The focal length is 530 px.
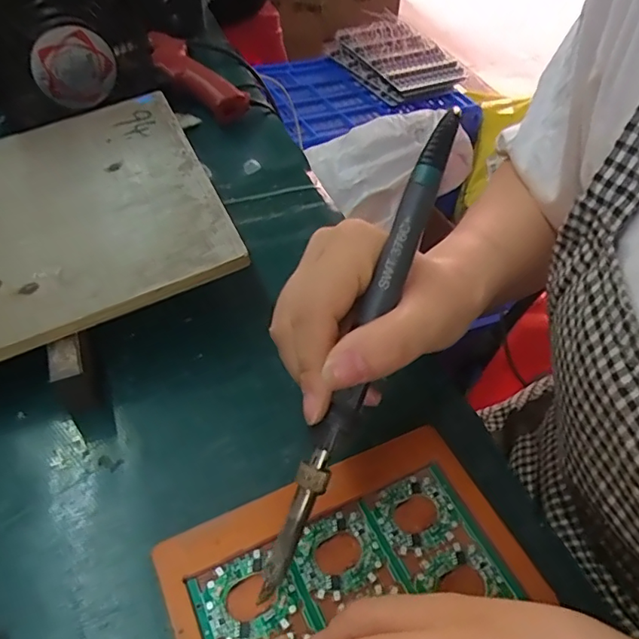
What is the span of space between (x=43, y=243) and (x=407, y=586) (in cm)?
26.1

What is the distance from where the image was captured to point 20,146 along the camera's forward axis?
0.362 metres

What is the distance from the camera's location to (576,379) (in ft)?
0.705

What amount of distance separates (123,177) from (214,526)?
0.225 meters

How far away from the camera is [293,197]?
0.412m

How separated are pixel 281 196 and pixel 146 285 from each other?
17.0 cm

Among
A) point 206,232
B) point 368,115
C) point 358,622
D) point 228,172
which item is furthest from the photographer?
point 368,115

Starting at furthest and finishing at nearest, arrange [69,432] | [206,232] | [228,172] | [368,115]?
[368,115], [228,172], [206,232], [69,432]

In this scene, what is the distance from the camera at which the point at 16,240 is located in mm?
302

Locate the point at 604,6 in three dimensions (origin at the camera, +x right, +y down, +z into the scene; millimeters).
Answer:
(126, -138, 233)

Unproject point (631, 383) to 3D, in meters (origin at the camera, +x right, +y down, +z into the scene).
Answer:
(0.108, 0.022, 0.184)

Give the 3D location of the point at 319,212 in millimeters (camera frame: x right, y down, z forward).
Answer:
(0, -81, 403)

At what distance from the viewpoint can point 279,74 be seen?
51.47 inches

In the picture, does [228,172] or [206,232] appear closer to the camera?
[206,232]

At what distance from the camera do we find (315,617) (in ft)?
0.684

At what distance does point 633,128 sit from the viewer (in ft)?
0.662

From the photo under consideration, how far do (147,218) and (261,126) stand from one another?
22.4 centimetres

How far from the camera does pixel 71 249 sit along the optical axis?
299 millimetres

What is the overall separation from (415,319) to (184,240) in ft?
0.498

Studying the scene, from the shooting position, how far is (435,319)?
0.212 meters

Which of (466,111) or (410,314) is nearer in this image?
(410,314)

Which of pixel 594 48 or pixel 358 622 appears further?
pixel 594 48

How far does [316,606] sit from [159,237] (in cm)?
20.3
